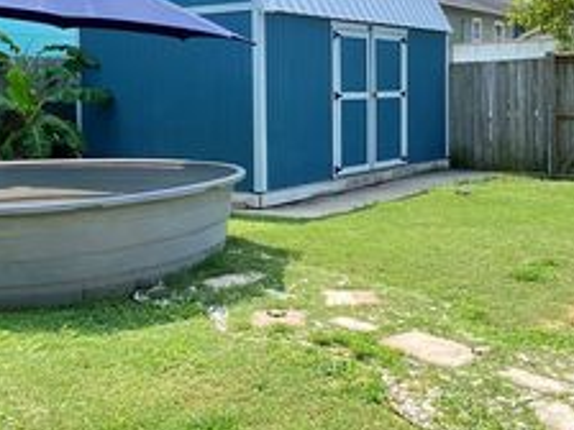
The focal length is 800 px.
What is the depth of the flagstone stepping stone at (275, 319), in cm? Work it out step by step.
Endpoints: (251, 319), (306, 318)
Real size ≈ 31.0 cm
Size in the image = sqrt((306 - 251)^2 + (319 - 318)^2) = 55 px
Distance = focal length * real size / size in the image = 800 * 31.0 / 55 = 450.9 cm
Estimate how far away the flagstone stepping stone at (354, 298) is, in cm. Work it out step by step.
Endpoints: (323, 298), (378, 298)
Real size ≈ 33.9 cm
Size in the image = 378 - 323 = 55 px
Distance = focal length * real size / size in the image = 800 * 33.9 / 55 = 493.1 cm
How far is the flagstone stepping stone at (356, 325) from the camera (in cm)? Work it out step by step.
Endpoints: (330, 318), (377, 330)
Real size ≈ 26.0 cm
Size in the image = sqrt((377 - 330)^2 + (330 - 318)^2) = 49 px
Distance = focal length * real size / size in the image = 800 * 26.0 / 49 = 424.5 cm
